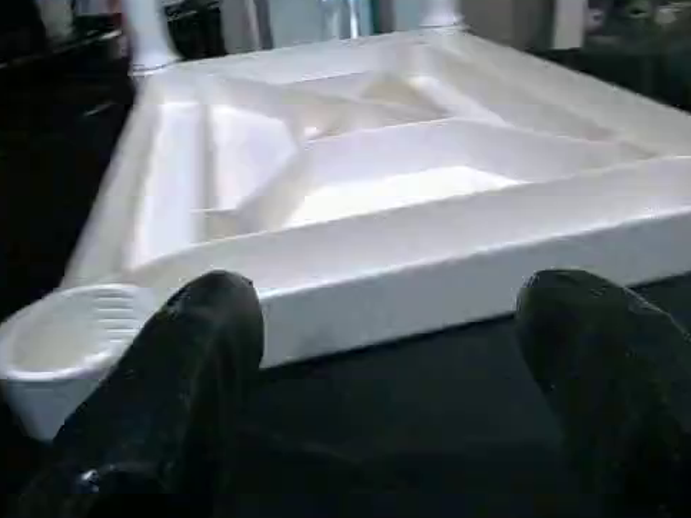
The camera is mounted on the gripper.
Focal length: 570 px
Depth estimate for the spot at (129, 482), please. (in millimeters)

57 millimeters

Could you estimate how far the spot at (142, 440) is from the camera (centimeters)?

6.1 centimeters

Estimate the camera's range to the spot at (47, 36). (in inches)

47.0 inches

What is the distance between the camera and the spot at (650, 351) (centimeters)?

7.1 centimeters

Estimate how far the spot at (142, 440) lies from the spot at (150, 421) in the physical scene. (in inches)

0.1 inches

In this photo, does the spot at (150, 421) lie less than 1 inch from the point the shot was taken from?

No

